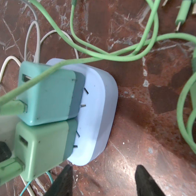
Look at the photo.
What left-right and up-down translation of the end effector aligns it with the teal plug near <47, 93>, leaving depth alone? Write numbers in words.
Left by four centimetres; up by five centimetres.
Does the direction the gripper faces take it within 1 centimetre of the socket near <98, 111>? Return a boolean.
False
